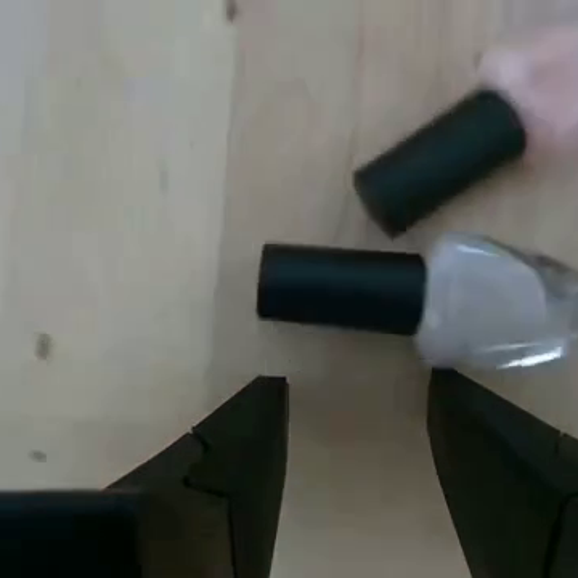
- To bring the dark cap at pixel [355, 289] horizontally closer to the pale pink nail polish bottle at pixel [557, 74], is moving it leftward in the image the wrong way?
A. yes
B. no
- A
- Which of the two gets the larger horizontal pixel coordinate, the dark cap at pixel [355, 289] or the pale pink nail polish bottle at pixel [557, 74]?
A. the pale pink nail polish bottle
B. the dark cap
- A
